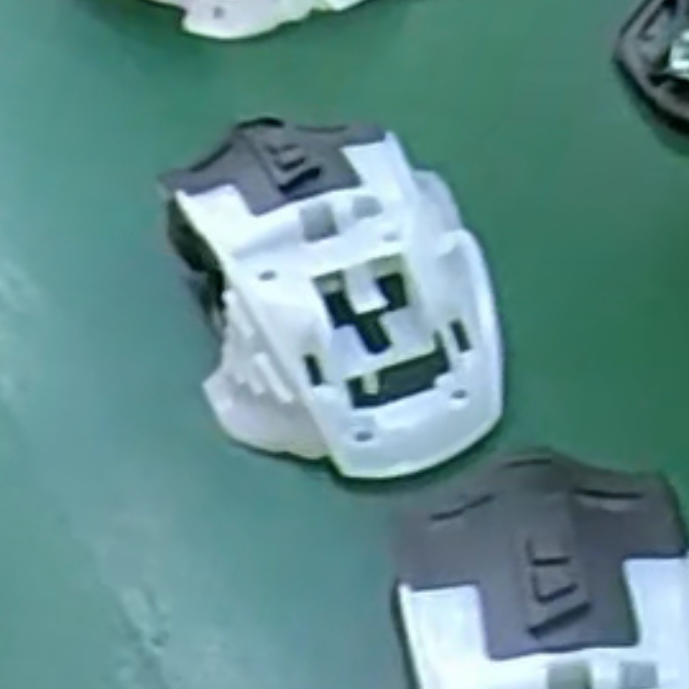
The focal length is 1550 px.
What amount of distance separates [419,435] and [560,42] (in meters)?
0.160

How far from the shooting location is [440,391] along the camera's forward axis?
1.083 feet

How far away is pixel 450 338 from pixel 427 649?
0.092 meters

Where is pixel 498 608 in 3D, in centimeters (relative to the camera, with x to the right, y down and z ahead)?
(2.6, 4.5, 25.8)

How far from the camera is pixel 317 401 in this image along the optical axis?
12.95 inches

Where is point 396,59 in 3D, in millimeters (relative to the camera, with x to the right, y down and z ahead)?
(16, -83, 459)

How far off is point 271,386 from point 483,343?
0.047 meters

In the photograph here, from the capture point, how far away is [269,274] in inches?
13.16

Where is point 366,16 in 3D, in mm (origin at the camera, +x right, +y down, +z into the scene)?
(6, -94, 453)

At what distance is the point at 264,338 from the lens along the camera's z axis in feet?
1.082

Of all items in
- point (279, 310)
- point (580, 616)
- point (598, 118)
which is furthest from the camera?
point (598, 118)

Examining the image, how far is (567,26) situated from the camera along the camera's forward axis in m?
0.441

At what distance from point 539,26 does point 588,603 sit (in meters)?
0.232

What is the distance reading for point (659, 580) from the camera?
26.4 centimetres

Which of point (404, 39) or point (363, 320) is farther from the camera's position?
point (404, 39)

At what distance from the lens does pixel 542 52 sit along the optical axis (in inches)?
17.30

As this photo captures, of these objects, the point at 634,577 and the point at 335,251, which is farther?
the point at 335,251

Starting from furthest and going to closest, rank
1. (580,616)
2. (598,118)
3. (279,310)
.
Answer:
(598,118) > (279,310) > (580,616)

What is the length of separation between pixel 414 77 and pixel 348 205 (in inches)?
5.00

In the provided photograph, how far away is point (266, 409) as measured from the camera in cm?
33.5

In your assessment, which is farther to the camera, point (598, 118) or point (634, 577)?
point (598, 118)

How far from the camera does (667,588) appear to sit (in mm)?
262

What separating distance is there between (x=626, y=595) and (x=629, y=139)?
176 millimetres
